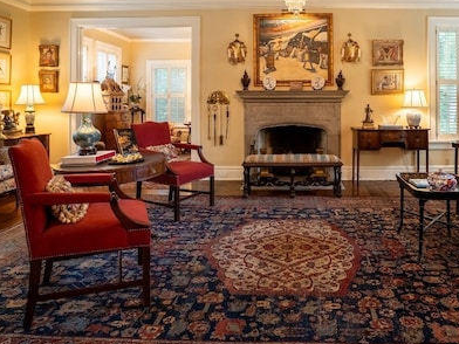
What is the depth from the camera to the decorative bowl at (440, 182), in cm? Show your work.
Edges: (427, 180), (457, 181)
Actual size across the line of sight ~ 23.1 cm
Apparent size = sqrt((457 - 427)**2 + (181 - 180)**2) = 30 px
Focal length ~ 350 px
Distance from the camera = focal length * actual size / apparent size = 350 * 23.1 / 30 = 269.5 cm
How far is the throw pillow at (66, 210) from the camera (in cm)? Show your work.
Edges: (47, 182), (79, 221)
Actual size across the line of sight ~ 29.3 cm
Apparent size = sqrt((79 - 47)**2 + (221 - 182)**2) = 50 px
Distance from the camera = focal length * actual size / apparent size = 350 * 29.3 / 50 = 205.1 cm
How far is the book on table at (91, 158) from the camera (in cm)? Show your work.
Edges: (59, 162), (114, 155)
Actual size across the line of sight ~ 40.7 cm
Apparent size = sqrt((114 - 59)**2 + (162 - 155)**2) = 55 px
Distance from the camera = focal length * actual size / apparent size = 350 * 40.7 / 55 = 259.0 cm
